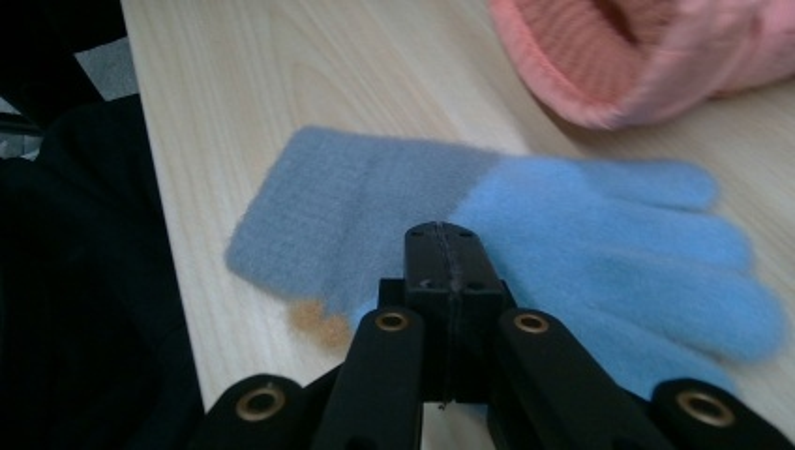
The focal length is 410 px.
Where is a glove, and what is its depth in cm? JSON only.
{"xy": [614, 255], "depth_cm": 10.3}
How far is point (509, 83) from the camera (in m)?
0.143
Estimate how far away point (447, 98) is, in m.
0.145
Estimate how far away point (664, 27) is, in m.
0.084
